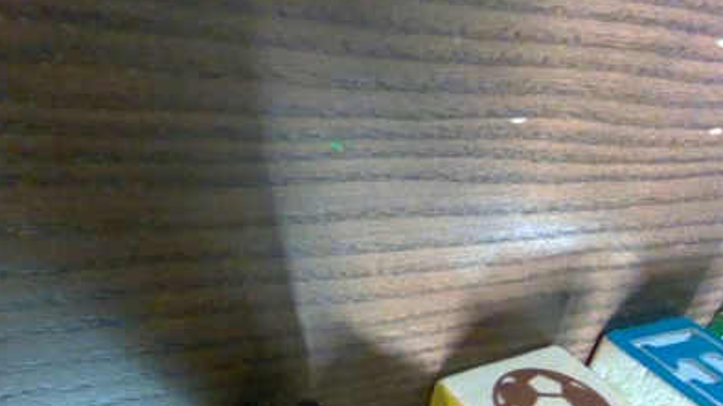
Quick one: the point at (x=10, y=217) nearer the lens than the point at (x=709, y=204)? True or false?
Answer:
true
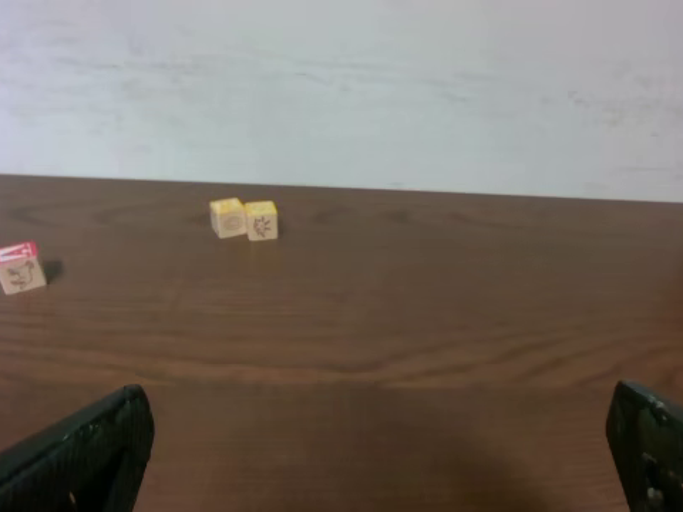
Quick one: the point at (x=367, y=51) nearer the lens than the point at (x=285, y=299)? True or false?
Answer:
false
